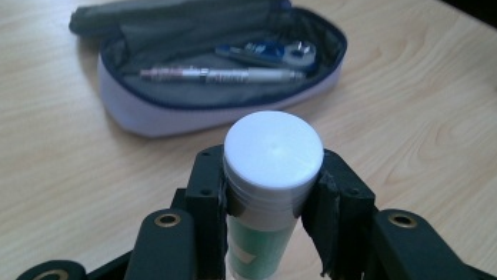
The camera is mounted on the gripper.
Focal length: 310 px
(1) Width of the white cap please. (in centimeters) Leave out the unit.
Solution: 2.8
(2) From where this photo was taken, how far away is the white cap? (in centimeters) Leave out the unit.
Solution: 9.2
